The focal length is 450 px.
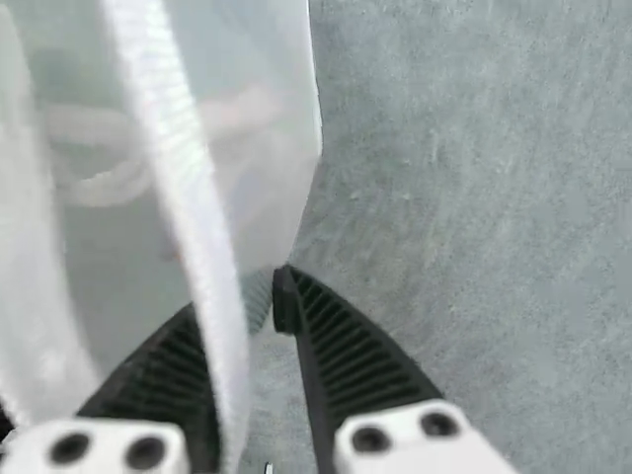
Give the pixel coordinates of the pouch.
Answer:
(118, 128)

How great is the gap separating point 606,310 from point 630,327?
25 mm

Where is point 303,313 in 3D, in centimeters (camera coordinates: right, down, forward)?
(-0.2, 2.2, 11.9)

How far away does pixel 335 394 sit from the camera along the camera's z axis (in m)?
0.092

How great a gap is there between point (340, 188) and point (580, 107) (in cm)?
16.9

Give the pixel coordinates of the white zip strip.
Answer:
(163, 197)

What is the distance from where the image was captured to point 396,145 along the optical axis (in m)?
0.280

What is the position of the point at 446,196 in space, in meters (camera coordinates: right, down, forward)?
(0.088, -0.023, 0.289)

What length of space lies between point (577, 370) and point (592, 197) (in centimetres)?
12.3

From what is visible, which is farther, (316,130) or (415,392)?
(316,130)

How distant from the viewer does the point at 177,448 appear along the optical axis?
74 millimetres

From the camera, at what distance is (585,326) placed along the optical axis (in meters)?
0.316

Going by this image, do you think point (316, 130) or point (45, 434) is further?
point (316, 130)

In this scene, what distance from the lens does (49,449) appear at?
0.072 metres

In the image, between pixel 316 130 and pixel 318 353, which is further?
pixel 316 130

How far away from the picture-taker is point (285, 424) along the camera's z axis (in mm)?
289

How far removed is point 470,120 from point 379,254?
102 mm

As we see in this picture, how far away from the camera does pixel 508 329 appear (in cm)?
30.6

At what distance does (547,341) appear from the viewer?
1.025 ft
